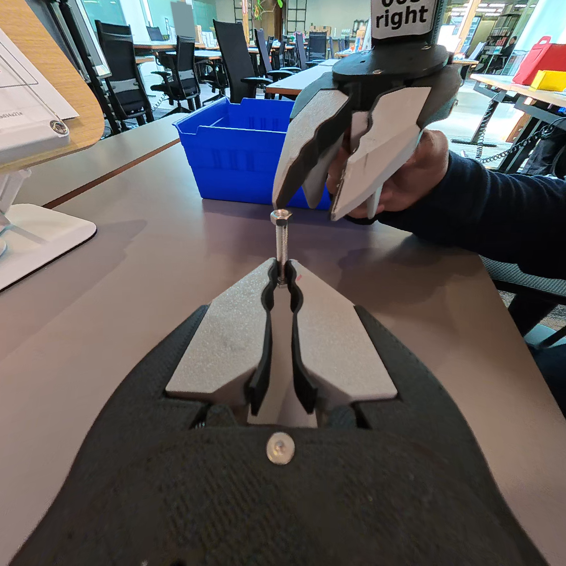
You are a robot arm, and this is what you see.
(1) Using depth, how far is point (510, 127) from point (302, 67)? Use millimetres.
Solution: roughly 3115 millimetres
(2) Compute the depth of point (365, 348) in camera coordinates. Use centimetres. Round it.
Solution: roughly 8 centimetres
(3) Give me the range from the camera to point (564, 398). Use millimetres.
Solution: roughly 239 millimetres
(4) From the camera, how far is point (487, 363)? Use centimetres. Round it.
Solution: roughly 19 centimetres
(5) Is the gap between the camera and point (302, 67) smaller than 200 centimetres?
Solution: no
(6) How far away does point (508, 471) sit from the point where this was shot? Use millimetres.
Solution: roughly 145 millimetres
